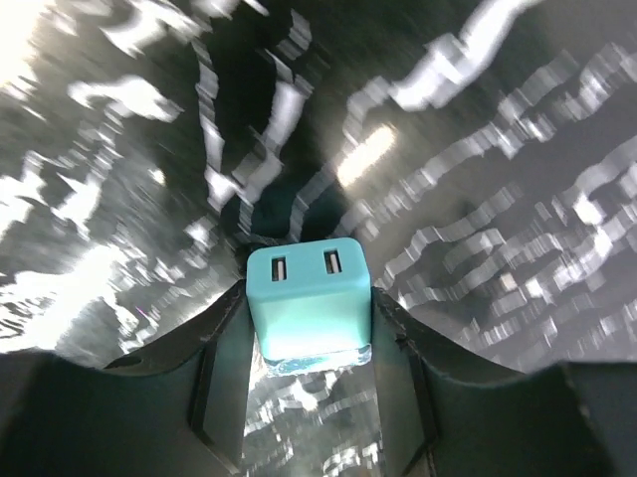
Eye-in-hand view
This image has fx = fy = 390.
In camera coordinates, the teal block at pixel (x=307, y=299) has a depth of 0.122 meters.
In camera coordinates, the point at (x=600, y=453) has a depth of 0.033 meters.
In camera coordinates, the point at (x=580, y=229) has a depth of 0.182 meters.
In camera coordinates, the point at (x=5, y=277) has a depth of 0.129 meters.
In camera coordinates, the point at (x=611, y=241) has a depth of 0.195 meters.
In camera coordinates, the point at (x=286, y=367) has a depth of 0.141 meters.
